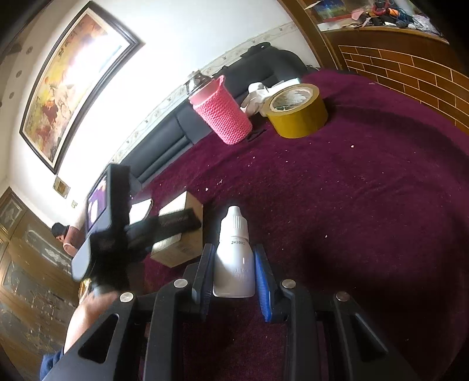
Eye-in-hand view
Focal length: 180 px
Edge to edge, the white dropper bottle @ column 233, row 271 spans 0.022 metres.
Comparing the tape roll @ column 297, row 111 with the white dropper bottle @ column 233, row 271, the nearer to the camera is the white dropper bottle.
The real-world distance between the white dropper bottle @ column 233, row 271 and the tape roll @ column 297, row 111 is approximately 0.244 metres.
